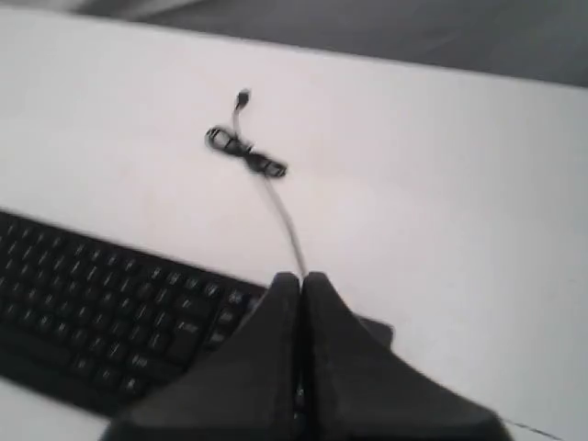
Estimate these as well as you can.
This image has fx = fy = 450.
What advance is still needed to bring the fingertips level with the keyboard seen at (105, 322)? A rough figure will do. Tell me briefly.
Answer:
Estimated 234 millimeters.
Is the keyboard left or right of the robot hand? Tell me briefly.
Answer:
From what I can see, left.
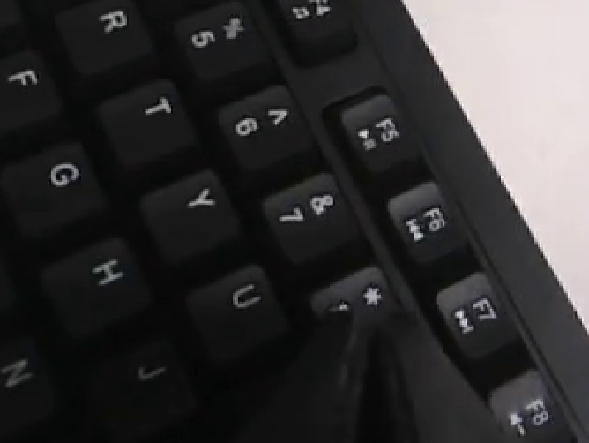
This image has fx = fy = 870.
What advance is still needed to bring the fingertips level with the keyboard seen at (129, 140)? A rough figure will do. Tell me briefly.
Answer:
Estimated 44 millimeters.
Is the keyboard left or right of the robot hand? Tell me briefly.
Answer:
From what I can see, left.
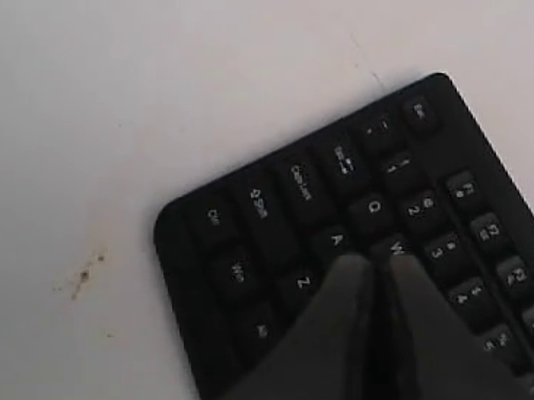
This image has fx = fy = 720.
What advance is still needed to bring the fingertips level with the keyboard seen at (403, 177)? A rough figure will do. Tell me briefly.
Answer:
Estimated 161 millimeters.
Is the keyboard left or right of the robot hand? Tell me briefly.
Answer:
From what I can see, right.
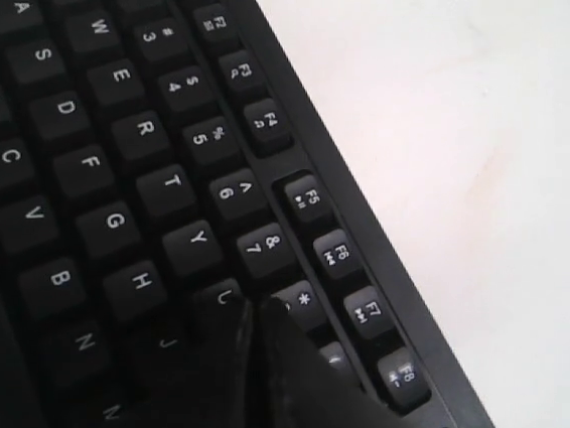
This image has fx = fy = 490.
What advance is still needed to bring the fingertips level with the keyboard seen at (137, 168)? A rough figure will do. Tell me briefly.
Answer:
Estimated 39 millimeters.
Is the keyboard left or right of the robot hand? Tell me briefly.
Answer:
From what I can see, left.
